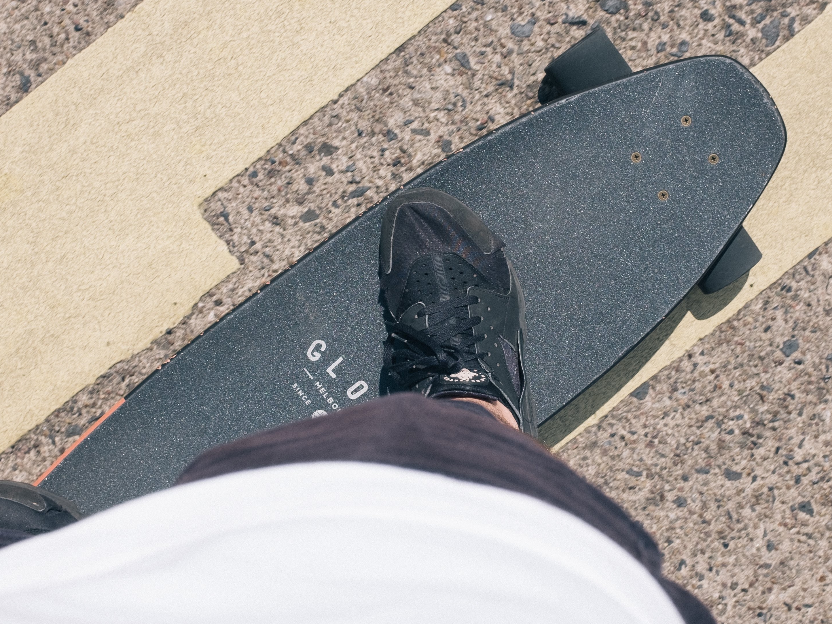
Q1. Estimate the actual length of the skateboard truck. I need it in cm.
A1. 23

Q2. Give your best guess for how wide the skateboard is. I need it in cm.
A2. 22

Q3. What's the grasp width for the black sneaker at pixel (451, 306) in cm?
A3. 11

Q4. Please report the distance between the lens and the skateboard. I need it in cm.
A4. 77

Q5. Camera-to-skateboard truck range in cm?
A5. 76

